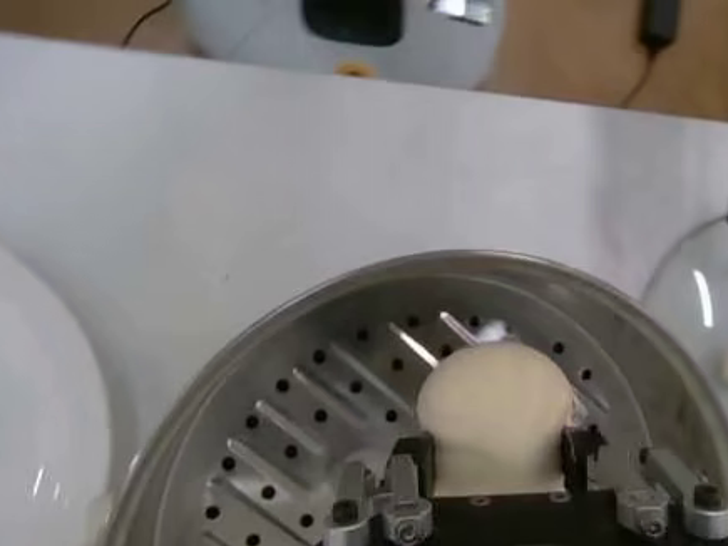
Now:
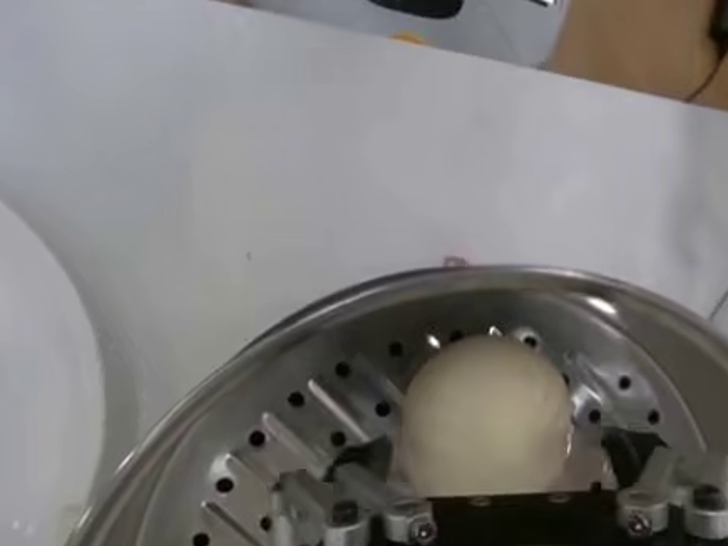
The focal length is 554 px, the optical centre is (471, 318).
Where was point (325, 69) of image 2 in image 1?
[279, 107]
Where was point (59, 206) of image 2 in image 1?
[53, 249]
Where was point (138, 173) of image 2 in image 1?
[121, 213]
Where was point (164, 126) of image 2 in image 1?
[141, 170]
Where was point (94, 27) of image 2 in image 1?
[71, 89]
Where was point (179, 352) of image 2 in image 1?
[172, 368]
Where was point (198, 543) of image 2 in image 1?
[211, 512]
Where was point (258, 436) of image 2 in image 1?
[253, 420]
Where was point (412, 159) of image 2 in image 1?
[364, 179]
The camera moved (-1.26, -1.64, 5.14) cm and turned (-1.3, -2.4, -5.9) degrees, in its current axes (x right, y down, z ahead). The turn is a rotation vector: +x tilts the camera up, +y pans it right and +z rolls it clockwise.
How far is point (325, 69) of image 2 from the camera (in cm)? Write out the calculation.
Same point in image 1: (279, 107)
Lens distortion: small
With the camera's turn undone = (279, 107) rotated by (1.3, 2.4, 5.9) degrees = (326, 78)
Parallax in y = 78 - 69 = 9 px, too small to triangulate
Estimated depth: about 36.3 cm
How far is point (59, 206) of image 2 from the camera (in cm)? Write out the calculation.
Same point in image 1: (53, 249)
Lens distortion: small
With the camera's turn undone = (53, 249) rotated by (1.3, 2.4, 5.9) degrees = (96, 198)
Parallax in x = 96 - 59 = 37 px
Pixels from centre = 96 - 471 = -375 px
Depth = (focal length * move right - pixels from centre * move ahead) / parallax = (554 * (-1.26) - (-375) * 5.14) / 37 = (-698.04 - (-1927.5)) / 37 = 1229.46 / 37 = 33.2 cm
